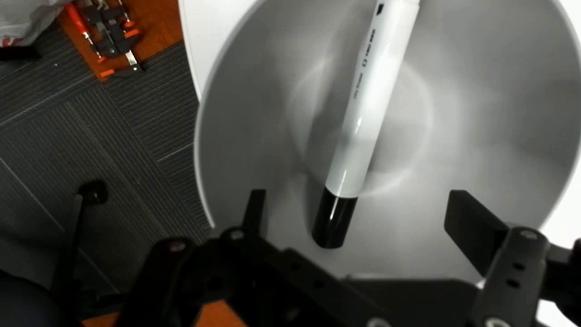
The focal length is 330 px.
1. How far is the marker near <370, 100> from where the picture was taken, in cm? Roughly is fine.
17 centimeters.
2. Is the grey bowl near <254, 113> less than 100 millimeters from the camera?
Nope.
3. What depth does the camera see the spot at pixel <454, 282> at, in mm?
95 millimeters.
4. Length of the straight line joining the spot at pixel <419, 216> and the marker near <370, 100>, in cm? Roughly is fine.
9 centimeters.
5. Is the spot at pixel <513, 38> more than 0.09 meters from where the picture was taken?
Yep.
